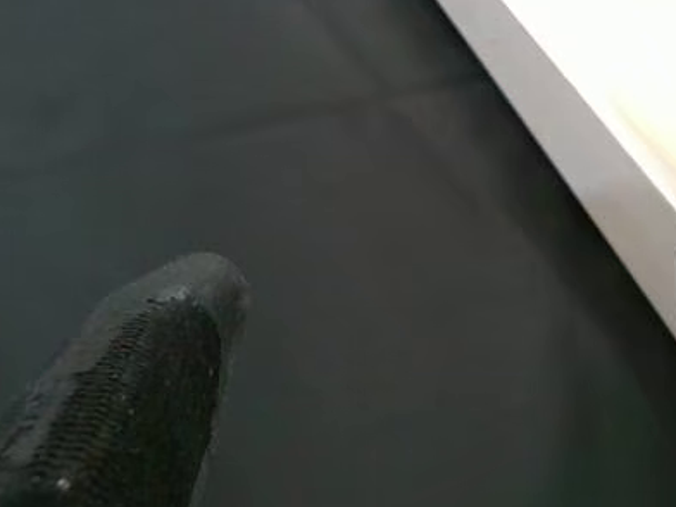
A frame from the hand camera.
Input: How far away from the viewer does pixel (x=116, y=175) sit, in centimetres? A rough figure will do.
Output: That's 25 centimetres.
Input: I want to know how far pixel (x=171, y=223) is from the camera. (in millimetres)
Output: The depth is 243 millimetres.
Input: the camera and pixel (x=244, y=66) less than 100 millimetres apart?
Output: No
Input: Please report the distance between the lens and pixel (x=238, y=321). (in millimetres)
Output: Estimated at 100 millimetres.
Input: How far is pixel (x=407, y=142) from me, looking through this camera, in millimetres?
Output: I'd say 281 millimetres.
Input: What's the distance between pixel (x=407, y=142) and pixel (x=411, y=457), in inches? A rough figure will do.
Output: Around 5 inches, point to point.
